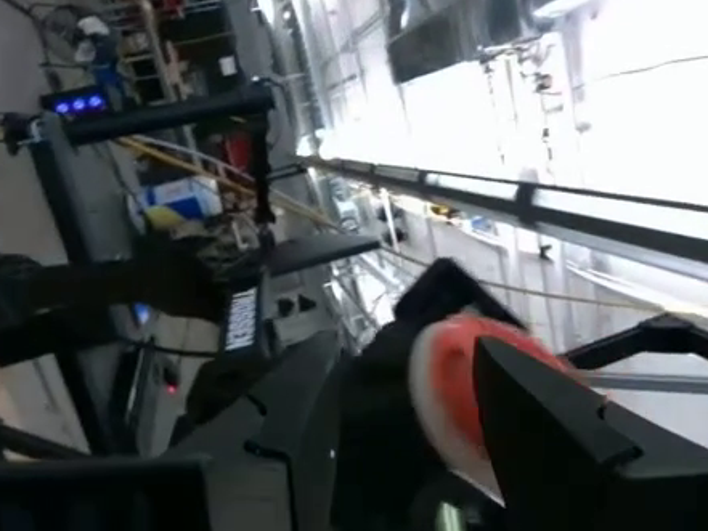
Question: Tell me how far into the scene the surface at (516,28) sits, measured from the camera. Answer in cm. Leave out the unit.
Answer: 269

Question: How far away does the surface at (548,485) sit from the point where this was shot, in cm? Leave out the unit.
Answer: 7

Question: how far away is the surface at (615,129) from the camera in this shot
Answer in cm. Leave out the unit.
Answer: 244

